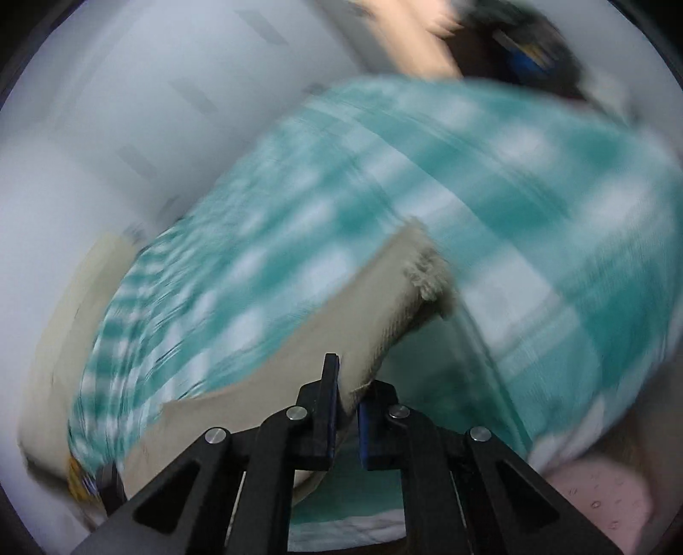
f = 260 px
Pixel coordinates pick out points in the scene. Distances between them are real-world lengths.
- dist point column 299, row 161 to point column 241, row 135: 160.8 centimetres
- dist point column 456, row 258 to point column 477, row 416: 15.6 centimetres
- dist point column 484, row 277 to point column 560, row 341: 9.7 centimetres
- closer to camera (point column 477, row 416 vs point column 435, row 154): point column 477, row 416
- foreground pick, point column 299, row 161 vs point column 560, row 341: point column 560, row 341
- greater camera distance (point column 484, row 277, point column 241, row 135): point column 241, row 135
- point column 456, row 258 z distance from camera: 25.2 centimetres
